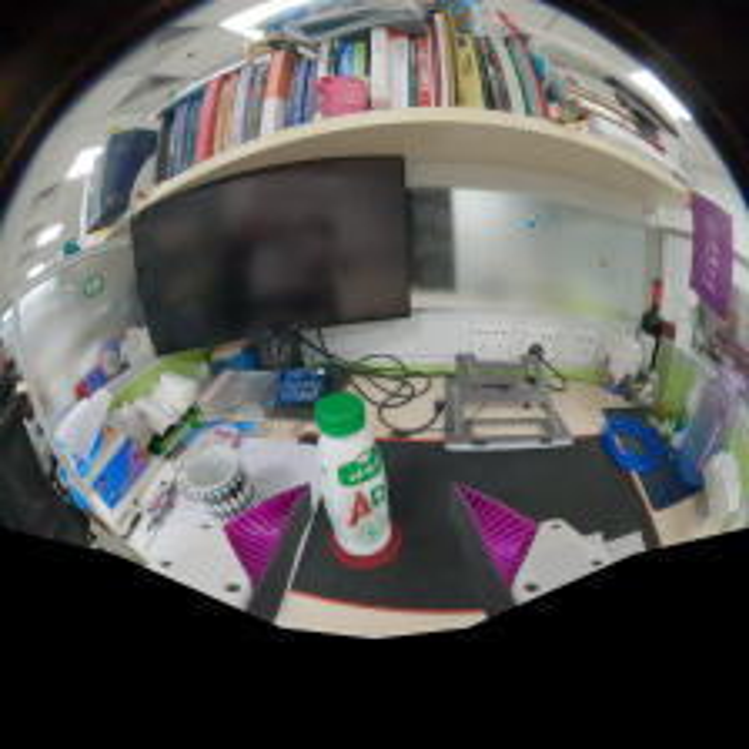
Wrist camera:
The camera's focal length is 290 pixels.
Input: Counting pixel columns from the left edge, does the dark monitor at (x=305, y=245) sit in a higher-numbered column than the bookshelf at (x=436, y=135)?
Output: no
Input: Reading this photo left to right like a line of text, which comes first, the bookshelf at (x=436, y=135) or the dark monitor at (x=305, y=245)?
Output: the dark monitor
